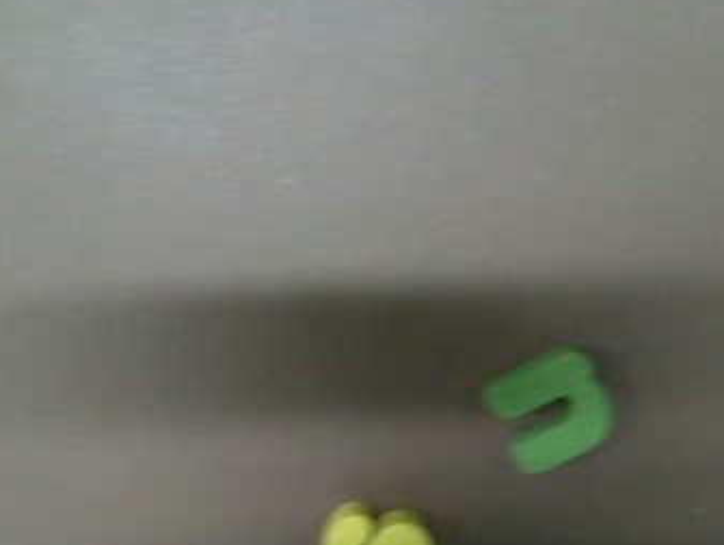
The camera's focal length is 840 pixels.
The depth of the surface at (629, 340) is 19.6 cm.
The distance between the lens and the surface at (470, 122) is 18.8 cm.
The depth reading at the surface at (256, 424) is 19.2 cm.
